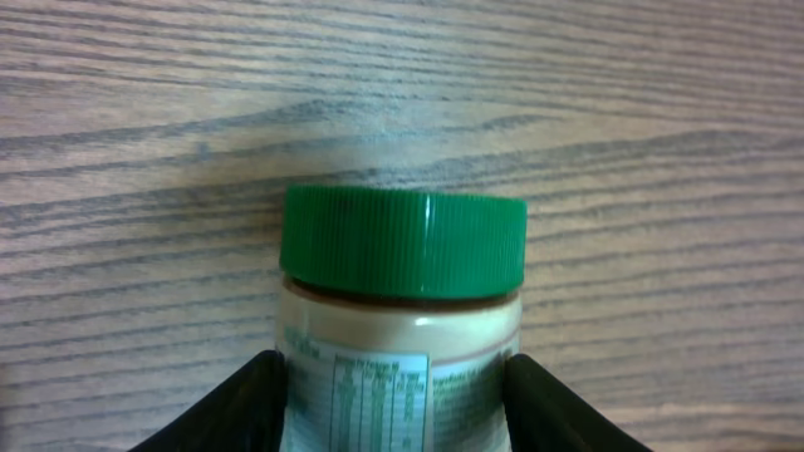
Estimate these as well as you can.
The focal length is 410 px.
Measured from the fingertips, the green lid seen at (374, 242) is 4.0 centimetres away.
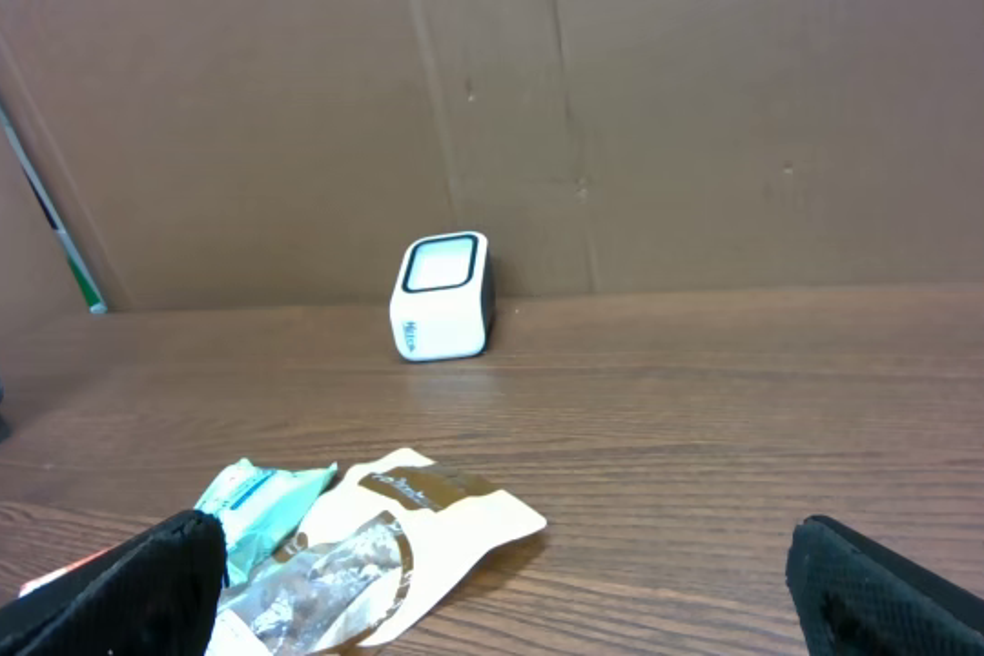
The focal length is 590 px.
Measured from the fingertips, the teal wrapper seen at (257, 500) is 32.6 centimetres away.
